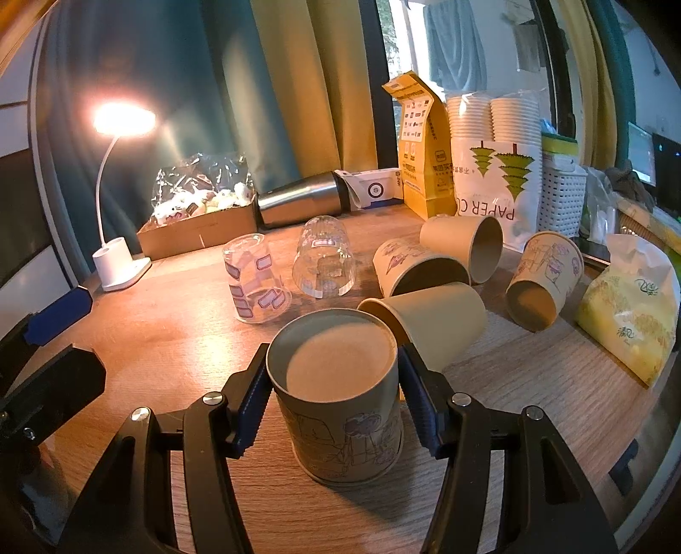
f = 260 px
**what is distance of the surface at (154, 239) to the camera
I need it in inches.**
16.8 in.

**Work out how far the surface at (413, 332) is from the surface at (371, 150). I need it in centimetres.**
46.7 cm.

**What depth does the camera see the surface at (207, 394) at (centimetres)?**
7.7 cm.

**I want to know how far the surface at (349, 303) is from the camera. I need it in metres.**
0.265 m.

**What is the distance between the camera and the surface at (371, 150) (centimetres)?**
49.4 cm.

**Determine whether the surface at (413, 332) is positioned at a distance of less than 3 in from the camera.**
No.

